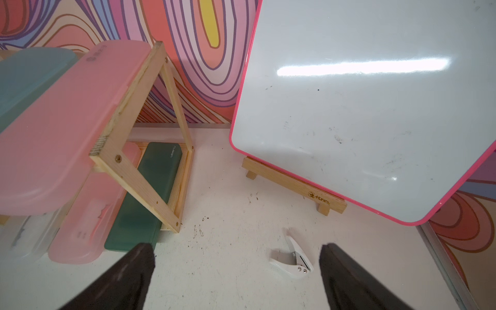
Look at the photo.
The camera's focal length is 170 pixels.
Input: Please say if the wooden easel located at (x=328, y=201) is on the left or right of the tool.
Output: In this image, the wooden easel located at (x=328, y=201) sits on the gripper's right.
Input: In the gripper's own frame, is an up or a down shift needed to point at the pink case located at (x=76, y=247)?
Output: For pointing at the pink case located at (x=76, y=247), the required vertical shift in the gripper's frame is down.
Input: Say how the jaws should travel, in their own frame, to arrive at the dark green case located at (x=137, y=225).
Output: In the end effector's frame, the offset from the fingertips to the dark green case located at (x=137, y=225) is 167 millimeters left, 132 millimeters down and 139 millimeters forward.
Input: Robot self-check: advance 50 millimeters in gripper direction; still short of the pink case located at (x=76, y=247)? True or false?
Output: true
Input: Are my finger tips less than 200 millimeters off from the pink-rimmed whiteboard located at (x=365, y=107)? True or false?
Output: false
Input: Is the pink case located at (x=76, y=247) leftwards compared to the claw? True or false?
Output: true
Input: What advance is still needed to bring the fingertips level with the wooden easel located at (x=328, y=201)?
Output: Looking down the gripper's axis, the fingertips are behind the wooden easel located at (x=328, y=201) by 172 millimeters.
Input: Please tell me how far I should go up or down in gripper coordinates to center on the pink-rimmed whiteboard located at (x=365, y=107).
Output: The up/down offset of the pink-rimmed whiteboard located at (x=365, y=107) from the tool axis, in the end effector's frame, is 33 millimeters up.
